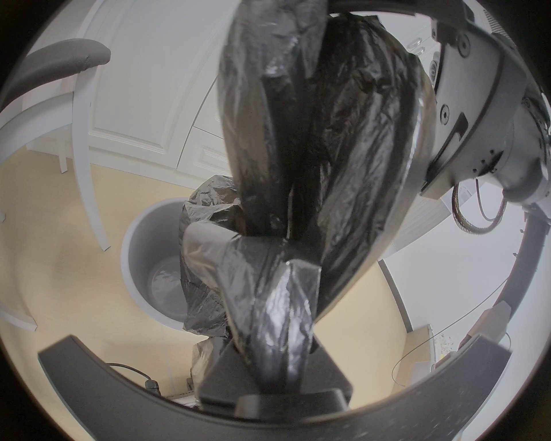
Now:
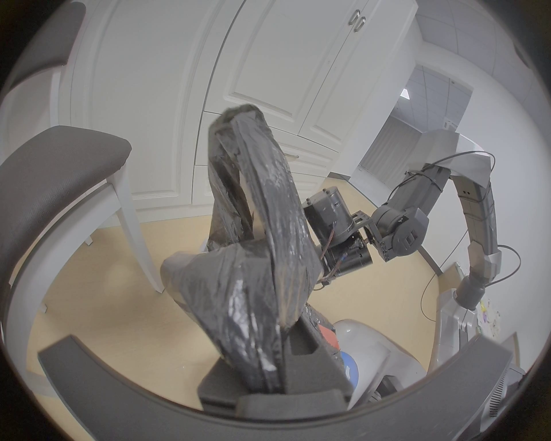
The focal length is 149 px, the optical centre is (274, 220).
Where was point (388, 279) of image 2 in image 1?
[359, 322]
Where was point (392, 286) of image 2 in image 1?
[360, 331]
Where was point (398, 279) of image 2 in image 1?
[368, 325]
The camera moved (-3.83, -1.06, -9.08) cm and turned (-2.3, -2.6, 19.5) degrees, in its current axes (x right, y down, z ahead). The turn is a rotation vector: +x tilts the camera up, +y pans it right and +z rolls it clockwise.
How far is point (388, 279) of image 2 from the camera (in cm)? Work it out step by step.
In image 1: (359, 322)
Lens distortion: too large to triangulate
Depth by eye ≈ 84.8 cm
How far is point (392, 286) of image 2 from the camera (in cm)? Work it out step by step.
In image 1: (360, 331)
Lens distortion: too large to triangulate
Depth by eye ≈ 80.5 cm
